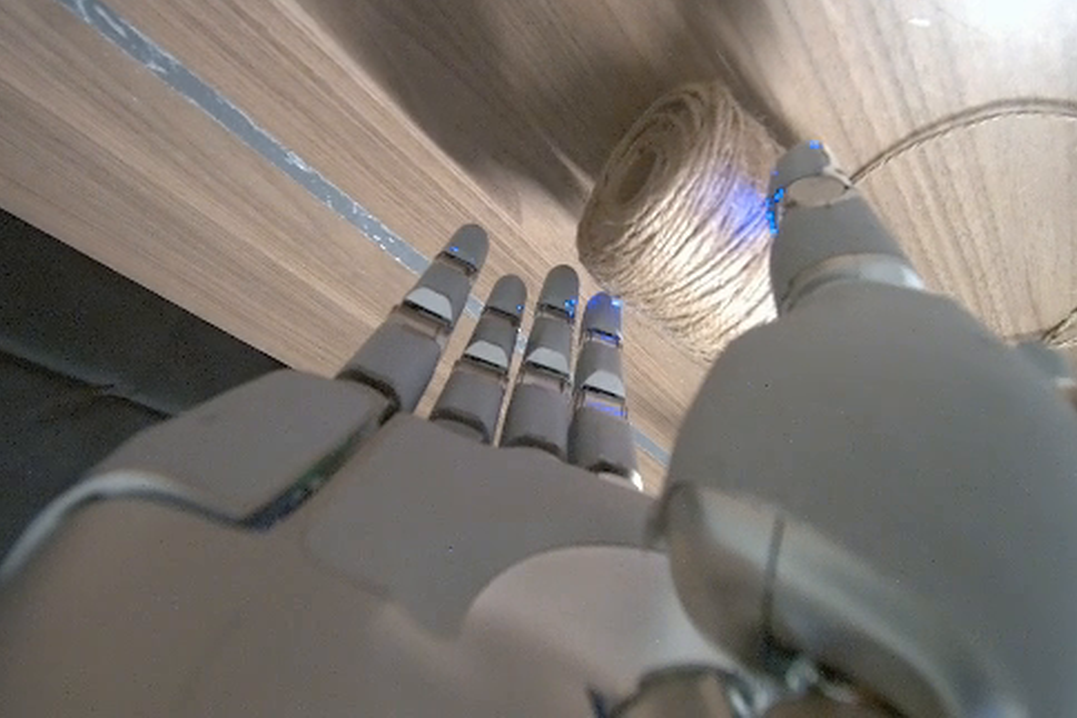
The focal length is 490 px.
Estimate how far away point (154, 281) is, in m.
0.388
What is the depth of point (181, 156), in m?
0.259
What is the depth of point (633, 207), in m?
0.143
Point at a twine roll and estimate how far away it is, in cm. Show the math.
Location: (673, 236)
Edges: (626, 298), (778, 145)
Span in pixels = √((778 − 626)² + (298 − 145)²) = 216 px
Physical span ≈ 6.1 cm
Depth = focal length × physical span ÷ span in pixels = 490 × 6.1 ÷ 216 = 13.8 cm
